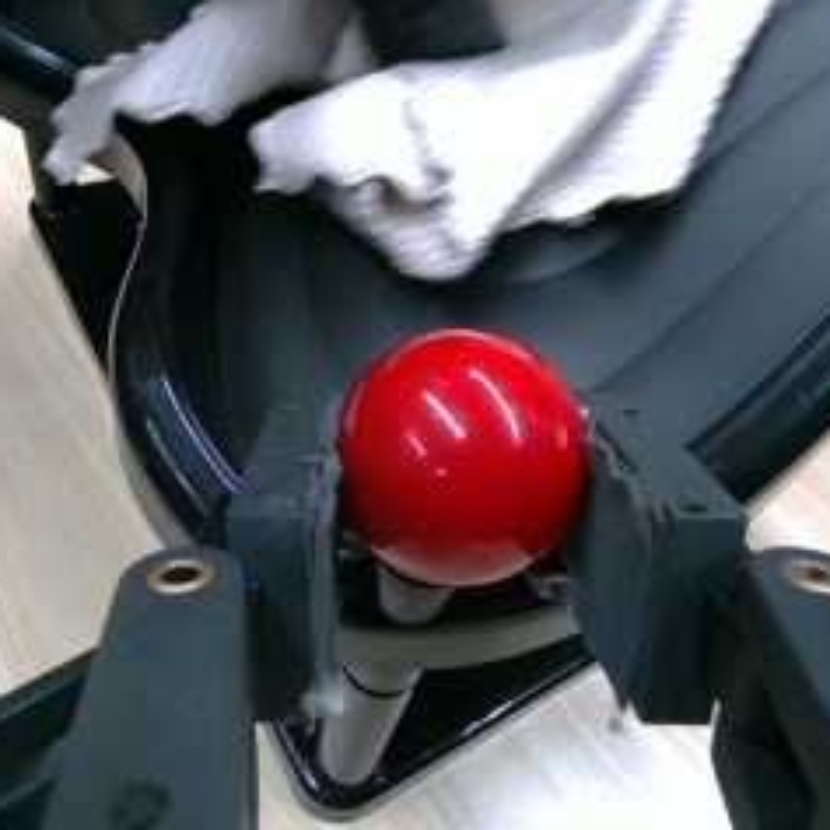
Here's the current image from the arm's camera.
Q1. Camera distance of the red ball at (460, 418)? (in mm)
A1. The depth is 85 millimetres.

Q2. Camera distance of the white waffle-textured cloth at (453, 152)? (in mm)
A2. The depth is 143 millimetres.

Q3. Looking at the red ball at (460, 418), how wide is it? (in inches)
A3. roughly 1.1 inches

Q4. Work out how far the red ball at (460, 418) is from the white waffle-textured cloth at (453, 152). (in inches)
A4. It comes to 3.0 inches.

